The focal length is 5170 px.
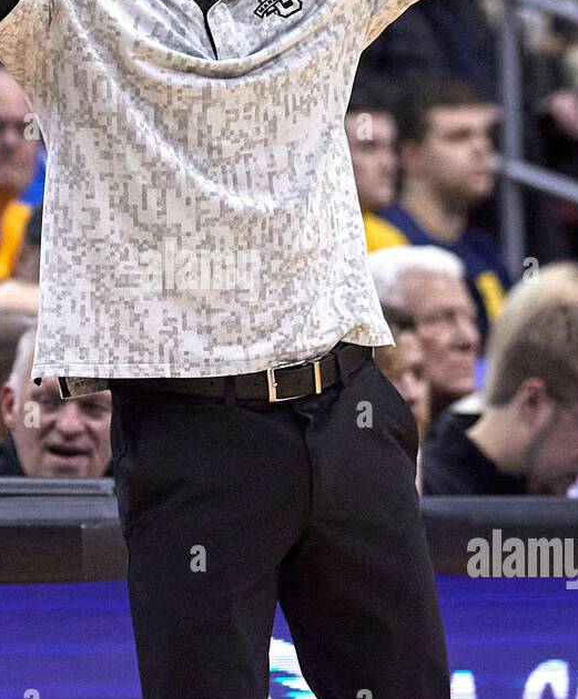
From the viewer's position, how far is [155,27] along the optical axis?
681 cm

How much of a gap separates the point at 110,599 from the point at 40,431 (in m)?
2.15

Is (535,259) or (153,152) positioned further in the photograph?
(535,259)

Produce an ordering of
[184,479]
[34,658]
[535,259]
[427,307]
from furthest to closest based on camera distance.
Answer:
[535,259] > [427,307] > [34,658] > [184,479]

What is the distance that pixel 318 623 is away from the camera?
686cm

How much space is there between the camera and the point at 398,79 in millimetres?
17145

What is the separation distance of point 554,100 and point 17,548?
9954 mm

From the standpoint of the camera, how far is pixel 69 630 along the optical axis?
28.9 feet

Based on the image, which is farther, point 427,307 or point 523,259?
point 523,259

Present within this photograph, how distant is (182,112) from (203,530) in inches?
22.0

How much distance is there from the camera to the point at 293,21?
6917 mm

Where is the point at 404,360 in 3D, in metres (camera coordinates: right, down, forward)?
(0.26, 0.03, 11.88)

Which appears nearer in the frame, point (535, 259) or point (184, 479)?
point (184, 479)

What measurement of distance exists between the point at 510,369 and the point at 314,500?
5.23 m

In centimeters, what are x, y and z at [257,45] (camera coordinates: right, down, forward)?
(-4, -40, 686)

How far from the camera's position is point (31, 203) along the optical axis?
53.5ft

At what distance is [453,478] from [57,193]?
192 inches

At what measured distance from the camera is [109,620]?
29.1 feet

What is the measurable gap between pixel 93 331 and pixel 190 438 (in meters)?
0.19

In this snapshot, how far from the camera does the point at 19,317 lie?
11936mm

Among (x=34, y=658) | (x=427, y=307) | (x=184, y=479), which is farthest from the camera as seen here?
(x=427, y=307)

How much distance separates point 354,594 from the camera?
22.2ft

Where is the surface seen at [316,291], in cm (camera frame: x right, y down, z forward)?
(4, -8, 680)
